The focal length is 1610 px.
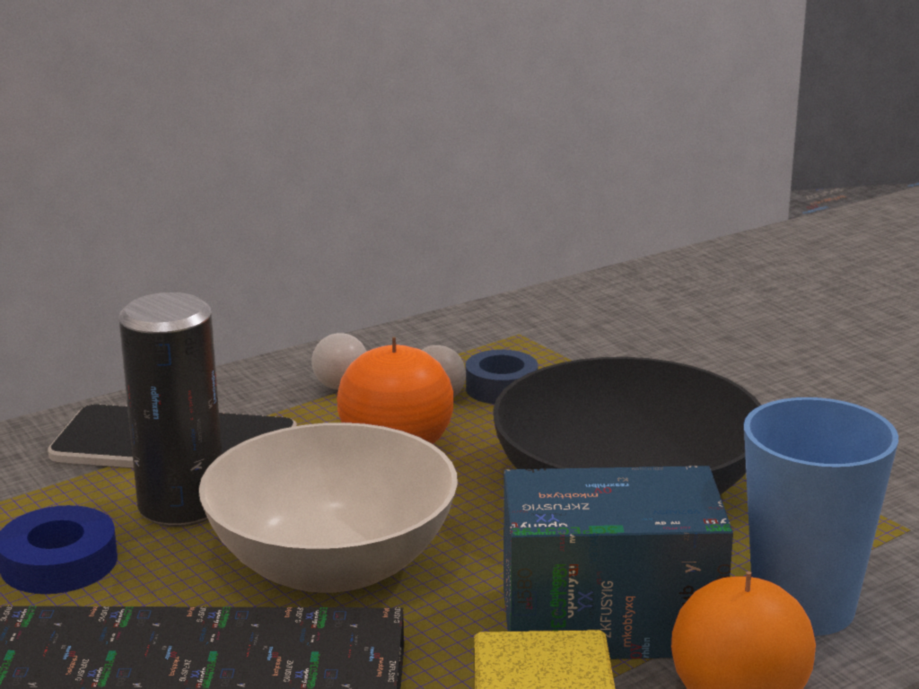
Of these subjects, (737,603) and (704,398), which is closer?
(737,603)

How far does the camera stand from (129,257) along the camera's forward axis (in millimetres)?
1359

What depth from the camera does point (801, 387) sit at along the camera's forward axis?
113.8 centimetres

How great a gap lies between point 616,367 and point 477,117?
0.506m

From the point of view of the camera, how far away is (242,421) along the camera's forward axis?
3.525 feet

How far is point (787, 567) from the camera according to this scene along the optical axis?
0.841 m

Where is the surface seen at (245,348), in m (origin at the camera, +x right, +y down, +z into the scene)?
(-0.194, 0.004, 1.454)

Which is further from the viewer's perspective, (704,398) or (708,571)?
(704,398)

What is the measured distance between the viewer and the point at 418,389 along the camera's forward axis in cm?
100.9

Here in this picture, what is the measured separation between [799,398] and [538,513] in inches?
6.38

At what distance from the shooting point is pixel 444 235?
5.030 feet

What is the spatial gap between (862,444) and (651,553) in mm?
140

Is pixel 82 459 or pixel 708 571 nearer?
pixel 708 571

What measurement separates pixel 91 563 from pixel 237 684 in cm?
16.4

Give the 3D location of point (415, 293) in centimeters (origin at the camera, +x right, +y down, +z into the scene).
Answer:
(-4.2, -4.9, 153.8)

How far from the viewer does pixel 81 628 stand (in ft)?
2.705

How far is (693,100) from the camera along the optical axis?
5.407ft
